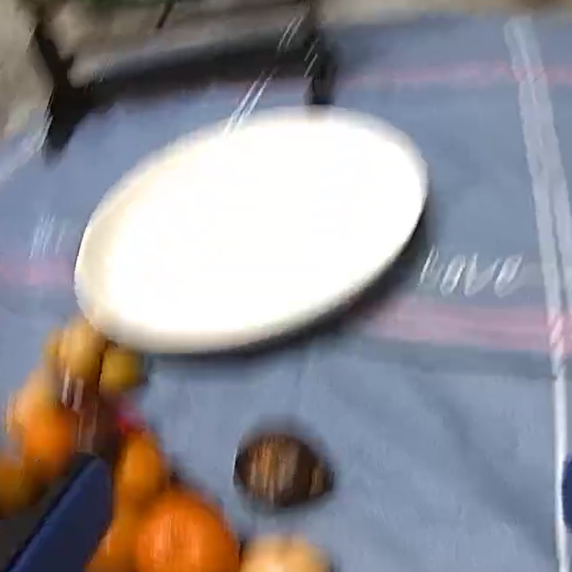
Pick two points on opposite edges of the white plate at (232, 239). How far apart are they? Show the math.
Physical size ~ 25.5 cm
Opposite edges: (75, 283), (427, 175)
Size in pixels = sqrt((427 - 75)**2 + (283 - 175)**2) = 368 px
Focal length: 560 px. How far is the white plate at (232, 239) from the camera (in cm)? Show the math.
Depth = focal length * physical size / size in pixels = 560 * 25.5 / 368 = 38.8 cm
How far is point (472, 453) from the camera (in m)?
0.259
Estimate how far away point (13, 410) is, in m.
0.290
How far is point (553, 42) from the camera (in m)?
0.560
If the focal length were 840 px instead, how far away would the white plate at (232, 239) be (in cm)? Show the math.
Depth = focal length * physical size / size in pixels = 840 * 25.5 / 368 = 58.2 cm
